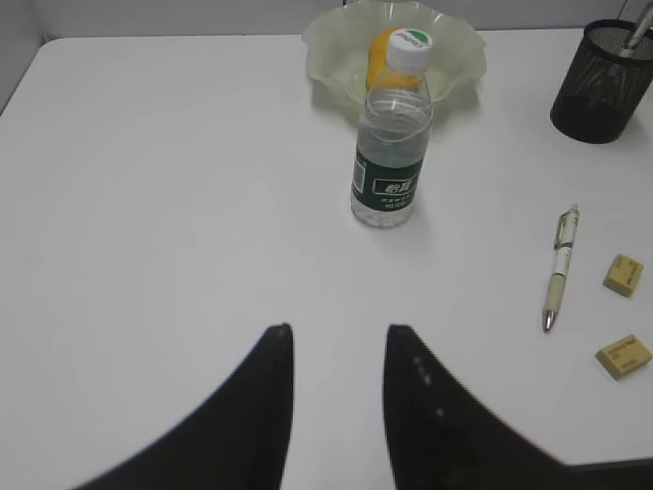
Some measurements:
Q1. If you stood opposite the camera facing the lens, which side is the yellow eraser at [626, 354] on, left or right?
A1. Left.

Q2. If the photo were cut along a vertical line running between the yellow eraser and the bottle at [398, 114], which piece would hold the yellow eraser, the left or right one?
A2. Right.

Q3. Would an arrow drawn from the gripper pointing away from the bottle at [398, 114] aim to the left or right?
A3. Left.

